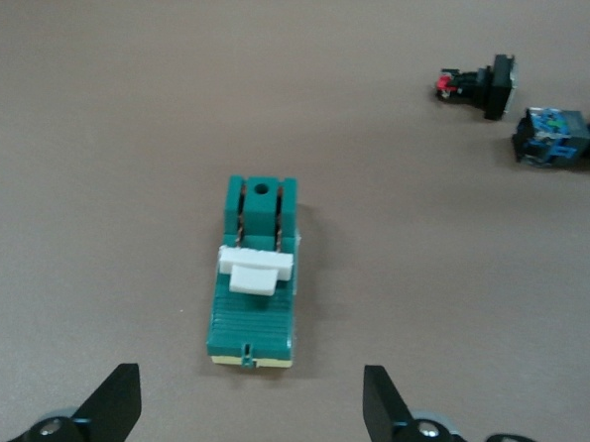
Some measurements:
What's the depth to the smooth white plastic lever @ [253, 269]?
0.195 m
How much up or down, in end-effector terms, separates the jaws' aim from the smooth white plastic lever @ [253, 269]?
0.046 m up
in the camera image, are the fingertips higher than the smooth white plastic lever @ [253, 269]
no
